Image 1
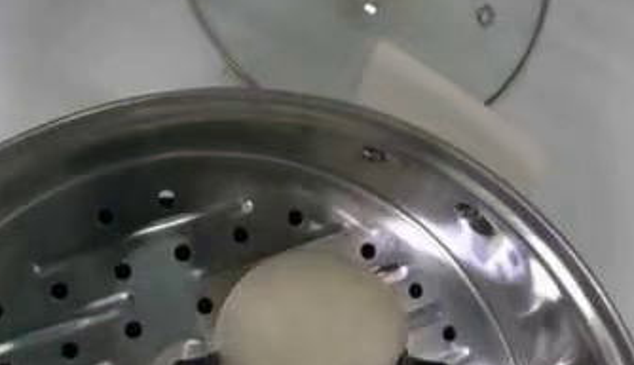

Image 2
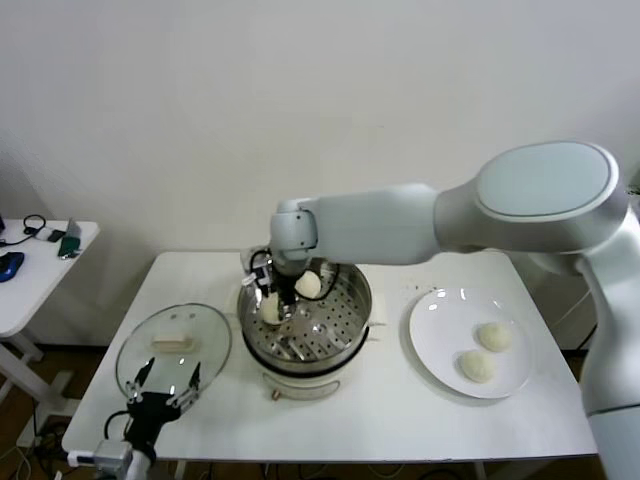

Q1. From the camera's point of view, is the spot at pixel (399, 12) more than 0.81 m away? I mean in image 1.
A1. no

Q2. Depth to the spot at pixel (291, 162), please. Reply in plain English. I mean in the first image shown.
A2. The depth is 0.257 m.

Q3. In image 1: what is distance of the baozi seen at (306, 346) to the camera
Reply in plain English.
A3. 0.222 m.

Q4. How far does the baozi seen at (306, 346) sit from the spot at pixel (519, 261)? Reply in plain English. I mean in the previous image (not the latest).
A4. Best guess: 0.080 m.

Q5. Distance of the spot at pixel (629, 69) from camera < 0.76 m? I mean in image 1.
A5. yes

